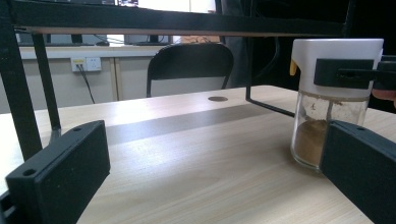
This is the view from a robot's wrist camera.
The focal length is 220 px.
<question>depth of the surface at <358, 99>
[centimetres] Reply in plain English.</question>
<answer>The camera is separated from the surface at <358, 99> by 24.8 centimetres.</answer>
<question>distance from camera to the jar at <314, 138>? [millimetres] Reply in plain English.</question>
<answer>From the lens, the jar at <314, 138> is about 276 millimetres away.</answer>
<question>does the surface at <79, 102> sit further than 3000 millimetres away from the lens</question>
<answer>No.</answer>
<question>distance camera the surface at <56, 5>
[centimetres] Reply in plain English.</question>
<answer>Seen from the camera, the surface at <56, 5> lies at a depth of 20.0 centimetres.</answer>
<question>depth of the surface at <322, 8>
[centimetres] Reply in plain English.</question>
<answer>The distance from the camera to the surface at <322, 8> is 121.1 centimetres.</answer>
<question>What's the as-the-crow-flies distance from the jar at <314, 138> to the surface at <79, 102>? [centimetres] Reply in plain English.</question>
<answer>The direct distance between the jar at <314, 138> and the surface at <79, 102> works out to 154.2 centimetres.</answer>
